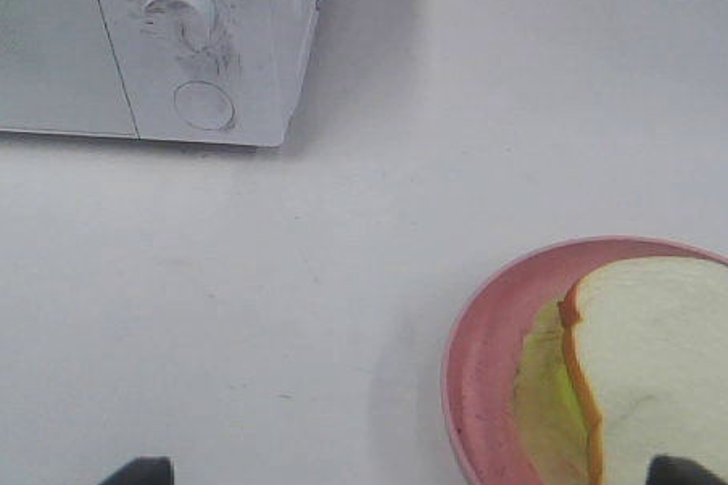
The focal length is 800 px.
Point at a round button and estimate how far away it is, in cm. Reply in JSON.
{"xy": [205, 107], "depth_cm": 49.4}
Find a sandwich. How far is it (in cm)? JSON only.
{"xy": [659, 356], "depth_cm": 37.1}
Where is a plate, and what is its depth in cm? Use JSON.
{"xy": [483, 348], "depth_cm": 42.4}
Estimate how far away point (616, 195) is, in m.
0.521
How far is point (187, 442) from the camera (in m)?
0.399
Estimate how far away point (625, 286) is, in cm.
39.8
